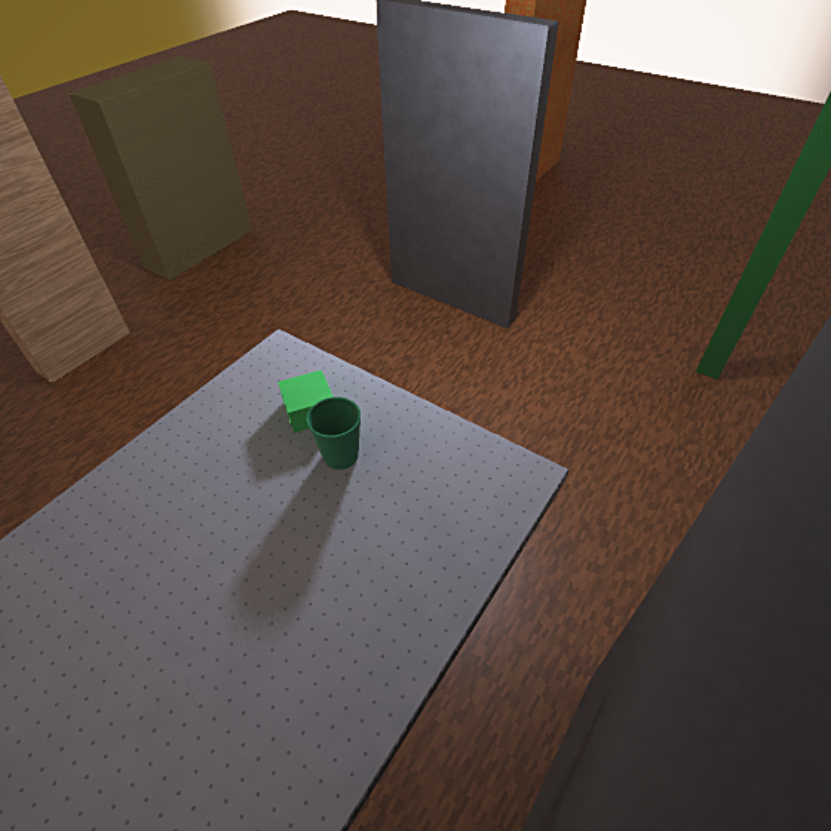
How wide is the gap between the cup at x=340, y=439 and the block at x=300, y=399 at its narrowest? around 42 mm
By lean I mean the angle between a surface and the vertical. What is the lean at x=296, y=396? around 90°
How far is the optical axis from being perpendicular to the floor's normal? around 48°
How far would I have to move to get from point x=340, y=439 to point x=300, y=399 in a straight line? around 144 mm
